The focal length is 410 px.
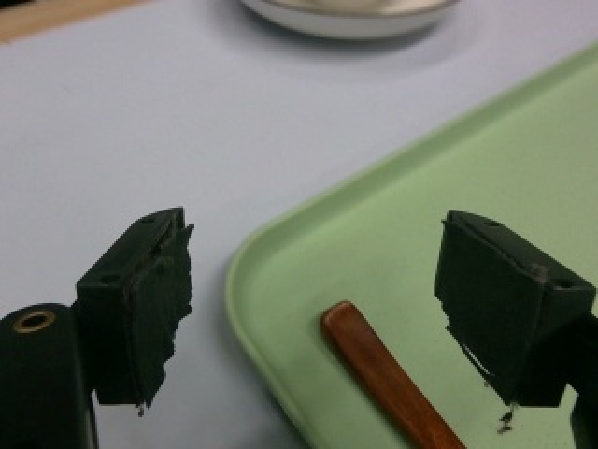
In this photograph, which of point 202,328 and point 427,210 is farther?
point 427,210

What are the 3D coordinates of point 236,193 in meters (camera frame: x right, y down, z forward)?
(-0.030, -0.015, 0.194)

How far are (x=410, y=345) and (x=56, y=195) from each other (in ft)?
0.56

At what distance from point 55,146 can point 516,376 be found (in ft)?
0.74

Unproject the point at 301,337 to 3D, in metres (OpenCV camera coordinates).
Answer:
(0.001, 0.041, 0.149)

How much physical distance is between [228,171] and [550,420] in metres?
0.16

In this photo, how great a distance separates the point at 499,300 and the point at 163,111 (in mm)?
204

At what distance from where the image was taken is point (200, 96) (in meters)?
0.24

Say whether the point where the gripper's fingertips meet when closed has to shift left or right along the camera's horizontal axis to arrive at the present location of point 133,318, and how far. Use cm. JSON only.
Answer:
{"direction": "left", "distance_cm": 3.2}

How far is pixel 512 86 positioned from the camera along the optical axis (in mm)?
235

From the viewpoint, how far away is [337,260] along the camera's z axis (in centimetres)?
17.0

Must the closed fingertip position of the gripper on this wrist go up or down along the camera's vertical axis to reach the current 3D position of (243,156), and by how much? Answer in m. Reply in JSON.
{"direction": "up", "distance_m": 0.043}

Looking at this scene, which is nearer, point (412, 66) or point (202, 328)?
point (202, 328)

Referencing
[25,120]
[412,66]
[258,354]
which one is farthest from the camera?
[412,66]

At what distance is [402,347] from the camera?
15.0 centimetres

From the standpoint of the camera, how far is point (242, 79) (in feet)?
0.82

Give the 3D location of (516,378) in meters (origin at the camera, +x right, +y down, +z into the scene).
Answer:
(0.041, 0.029, 0.078)

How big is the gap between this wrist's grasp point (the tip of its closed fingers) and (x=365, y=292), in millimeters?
57

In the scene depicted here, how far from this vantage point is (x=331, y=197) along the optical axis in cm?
17.9

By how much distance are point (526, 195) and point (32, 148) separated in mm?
250

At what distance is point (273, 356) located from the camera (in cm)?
14.3

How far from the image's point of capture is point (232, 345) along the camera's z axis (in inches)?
5.90

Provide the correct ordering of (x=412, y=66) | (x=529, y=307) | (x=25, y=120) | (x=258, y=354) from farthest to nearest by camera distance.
(x=412, y=66) → (x=25, y=120) → (x=258, y=354) → (x=529, y=307)

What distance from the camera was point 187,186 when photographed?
0.20 meters

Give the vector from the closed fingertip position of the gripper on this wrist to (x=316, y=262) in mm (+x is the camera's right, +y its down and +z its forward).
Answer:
(4, 8, 55)

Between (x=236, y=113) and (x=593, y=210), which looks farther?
(x=236, y=113)

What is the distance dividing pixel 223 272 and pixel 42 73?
0.19m
